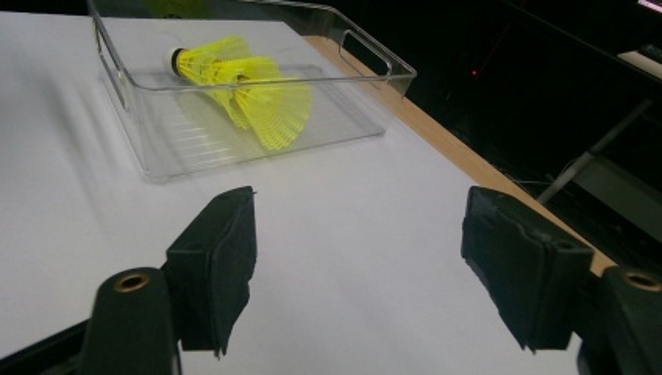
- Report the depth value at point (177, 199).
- 243 millimetres.
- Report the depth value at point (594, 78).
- 1253 millimetres.
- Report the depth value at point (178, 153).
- 247 millimetres.
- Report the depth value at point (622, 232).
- 1452 millimetres.
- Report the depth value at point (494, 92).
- 1641 millimetres.
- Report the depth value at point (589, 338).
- 64 millimetres.
